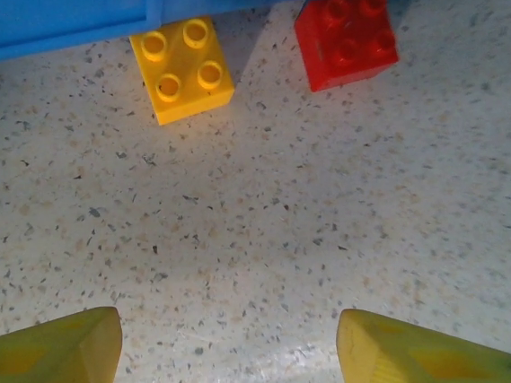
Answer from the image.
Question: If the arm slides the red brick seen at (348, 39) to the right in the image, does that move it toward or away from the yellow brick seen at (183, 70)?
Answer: Away from.

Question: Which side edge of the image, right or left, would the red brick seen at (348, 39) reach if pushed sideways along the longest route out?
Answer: Left.

